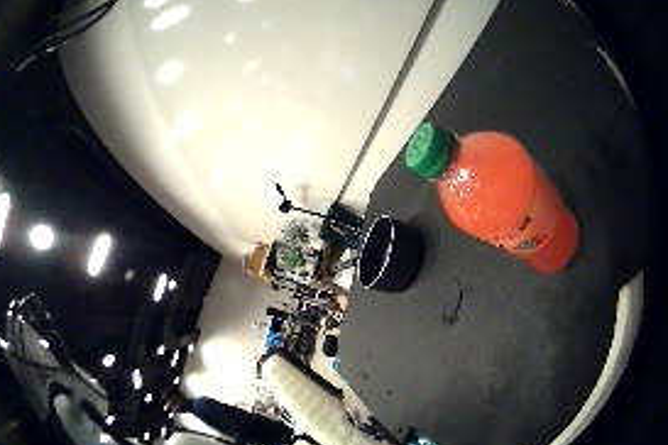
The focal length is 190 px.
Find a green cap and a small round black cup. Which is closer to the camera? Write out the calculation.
Green cap: pixel (429, 150), depth ~ 8.7 cm
Small round black cup: pixel (390, 255), depth ~ 39.0 cm
Comparison: 8.7 < 39.0
Answer: green cap
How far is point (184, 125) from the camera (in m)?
1.013
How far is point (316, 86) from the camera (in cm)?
63.6
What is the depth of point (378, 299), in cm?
54.9
